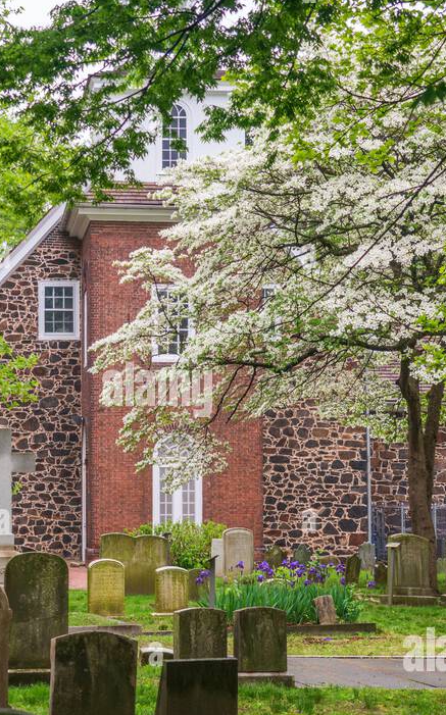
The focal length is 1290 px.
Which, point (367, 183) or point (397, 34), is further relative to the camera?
point (367, 183)

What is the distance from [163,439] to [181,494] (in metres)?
6.54

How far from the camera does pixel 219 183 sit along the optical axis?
2394 centimetres

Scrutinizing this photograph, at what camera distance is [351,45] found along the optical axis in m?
16.0

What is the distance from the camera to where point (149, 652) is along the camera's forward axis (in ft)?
50.1

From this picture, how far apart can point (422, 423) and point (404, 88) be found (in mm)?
8389

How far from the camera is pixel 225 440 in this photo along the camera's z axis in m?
30.4

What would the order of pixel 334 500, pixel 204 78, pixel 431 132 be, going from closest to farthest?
pixel 204 78 → pixel 431 132 → pixel 334 500

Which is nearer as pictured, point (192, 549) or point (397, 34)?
point (397, 34)

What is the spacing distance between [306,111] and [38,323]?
24.9m

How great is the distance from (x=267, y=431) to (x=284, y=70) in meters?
23.4

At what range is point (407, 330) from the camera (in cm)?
2207

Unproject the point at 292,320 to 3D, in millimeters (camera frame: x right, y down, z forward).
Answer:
(1191, -626, 22390)

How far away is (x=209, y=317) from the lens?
2494cm

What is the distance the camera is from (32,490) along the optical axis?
1335 inches

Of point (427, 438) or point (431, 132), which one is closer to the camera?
point (431, 132)

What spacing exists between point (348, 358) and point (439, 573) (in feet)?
31.2

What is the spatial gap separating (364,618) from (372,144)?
8323 millimetres

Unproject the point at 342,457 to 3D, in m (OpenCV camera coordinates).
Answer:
(3.14, 2.64, 34.07)

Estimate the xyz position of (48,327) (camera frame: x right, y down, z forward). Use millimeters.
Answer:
(-4706, -797, 34673)

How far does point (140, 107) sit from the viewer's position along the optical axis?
32.1ft

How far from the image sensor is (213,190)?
23867mm

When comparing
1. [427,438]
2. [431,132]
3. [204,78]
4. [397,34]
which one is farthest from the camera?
[427,438]
